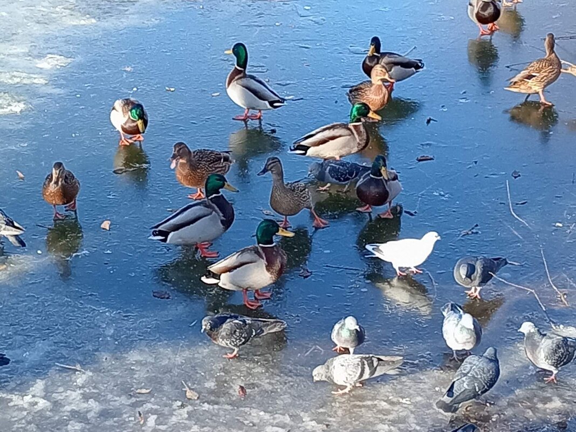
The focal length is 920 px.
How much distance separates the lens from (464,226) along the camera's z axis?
5918 mm

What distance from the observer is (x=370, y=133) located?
7488 millimetres

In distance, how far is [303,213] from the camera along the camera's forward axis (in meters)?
6.22

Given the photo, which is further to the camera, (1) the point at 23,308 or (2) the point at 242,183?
(2) the point at 242,183

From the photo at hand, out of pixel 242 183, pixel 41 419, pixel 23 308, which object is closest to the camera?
pixel 41 419

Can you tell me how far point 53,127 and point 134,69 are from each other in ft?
4.65

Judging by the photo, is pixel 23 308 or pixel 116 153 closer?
pixel 23 308

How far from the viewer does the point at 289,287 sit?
5328 millimetres

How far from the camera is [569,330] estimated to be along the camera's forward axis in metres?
4.77

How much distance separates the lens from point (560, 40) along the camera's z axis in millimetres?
9203

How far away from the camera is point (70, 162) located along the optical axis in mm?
6871

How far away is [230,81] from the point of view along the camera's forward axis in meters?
7.75

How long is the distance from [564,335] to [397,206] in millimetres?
1911

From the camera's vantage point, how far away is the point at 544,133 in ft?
24.0

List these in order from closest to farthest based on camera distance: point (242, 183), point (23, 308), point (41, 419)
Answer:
point (41, 419), point (23, 308), point (242, 183)

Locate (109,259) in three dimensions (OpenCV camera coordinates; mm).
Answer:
(-1087, 266, 5613)

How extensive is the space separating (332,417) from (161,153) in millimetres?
3380

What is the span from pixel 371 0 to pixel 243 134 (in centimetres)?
363

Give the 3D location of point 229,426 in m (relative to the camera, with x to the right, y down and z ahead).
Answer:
(-0.27, 0.96, 4.21)

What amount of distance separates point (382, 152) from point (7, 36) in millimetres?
4483

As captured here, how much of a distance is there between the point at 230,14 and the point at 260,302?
18.2 ft

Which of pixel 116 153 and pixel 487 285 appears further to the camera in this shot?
pixel 116 153

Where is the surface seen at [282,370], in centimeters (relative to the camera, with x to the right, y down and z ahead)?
(-3, 77, 460)
